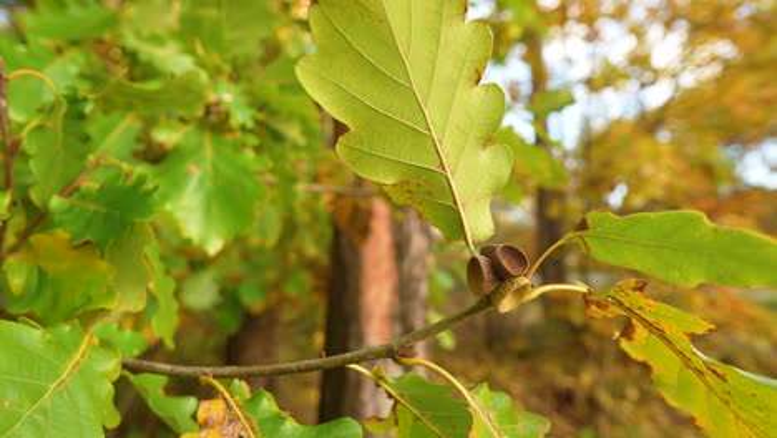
Query: What width must the gripper clear to close on the green leaf seen at (210,188)? A rough figure will do.
Result: 6 centimeters
Query: If you stretched a string from the thin twig seen at (311,362) straight to the green leaf seen at (210,188), how long would it be? A rough figure will do.
Result: 17 centimeters
Query: How far away from the viewer does the thin twig seen at (311,362) sit? A rough figure will do.
Result: 21 centimeters
Query: distance camera the acorn cap seen at (507,259)
A rough figure will do.
Result: 20 centimeters
